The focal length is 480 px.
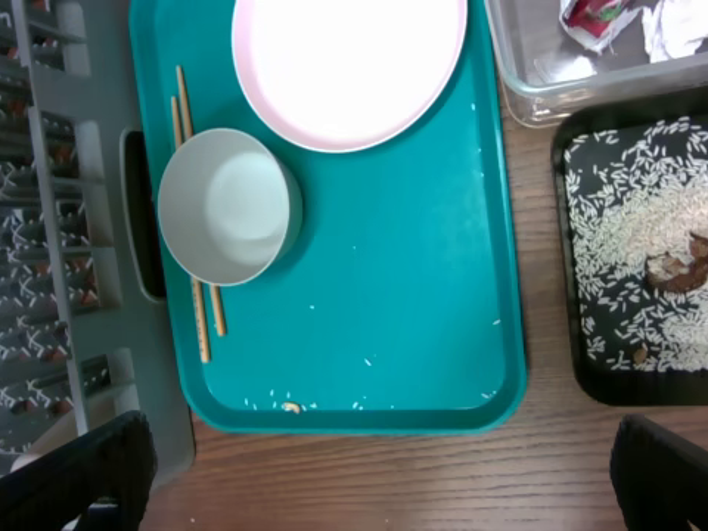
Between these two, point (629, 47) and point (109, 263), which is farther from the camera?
point (109, 263)

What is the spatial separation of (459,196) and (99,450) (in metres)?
0.305

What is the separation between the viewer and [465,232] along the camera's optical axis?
35.0 cm

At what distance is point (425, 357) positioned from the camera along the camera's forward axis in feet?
1.214

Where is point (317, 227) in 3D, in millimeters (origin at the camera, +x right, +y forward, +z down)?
(-29, 393, -31)

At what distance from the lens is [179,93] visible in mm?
429

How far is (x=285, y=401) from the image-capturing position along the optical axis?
0.420 m

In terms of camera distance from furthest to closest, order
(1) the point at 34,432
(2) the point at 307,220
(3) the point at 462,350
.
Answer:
(1) the point at 34,432 → (2) the point at 307,220 → (3) the point at 462,350

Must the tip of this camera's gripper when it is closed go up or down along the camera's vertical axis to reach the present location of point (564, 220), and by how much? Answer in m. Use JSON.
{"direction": "up", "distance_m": 0.065}

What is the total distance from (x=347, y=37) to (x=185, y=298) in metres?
0.263

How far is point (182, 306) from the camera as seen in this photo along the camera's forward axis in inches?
17.38

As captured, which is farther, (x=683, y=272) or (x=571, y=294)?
(x=571, y=294)

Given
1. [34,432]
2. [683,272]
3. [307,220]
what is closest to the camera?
[683,272]

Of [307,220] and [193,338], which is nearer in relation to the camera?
[307,220]

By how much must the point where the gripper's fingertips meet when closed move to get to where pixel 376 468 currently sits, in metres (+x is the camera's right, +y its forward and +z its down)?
(0.014, 0.304, 0.135)

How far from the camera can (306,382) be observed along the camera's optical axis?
1.348ft

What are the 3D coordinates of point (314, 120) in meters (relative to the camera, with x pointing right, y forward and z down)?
(-0.030, 0.381, -0.115)

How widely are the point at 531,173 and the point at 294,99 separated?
0.194 m

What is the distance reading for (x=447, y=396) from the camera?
366 mm

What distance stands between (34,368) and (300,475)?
30.0 centimetres

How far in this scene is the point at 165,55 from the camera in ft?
1.413

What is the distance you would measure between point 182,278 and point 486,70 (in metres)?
0.308

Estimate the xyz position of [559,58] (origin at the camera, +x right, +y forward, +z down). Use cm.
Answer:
(13.9, 31.2, -14.0)

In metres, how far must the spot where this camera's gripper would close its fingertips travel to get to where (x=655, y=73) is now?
0.226

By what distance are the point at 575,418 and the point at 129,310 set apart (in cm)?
36.5

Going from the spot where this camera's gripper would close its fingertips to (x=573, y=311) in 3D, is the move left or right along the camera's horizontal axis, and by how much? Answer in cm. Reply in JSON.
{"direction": "right", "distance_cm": 14.9}

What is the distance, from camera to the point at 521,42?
321 millimetres
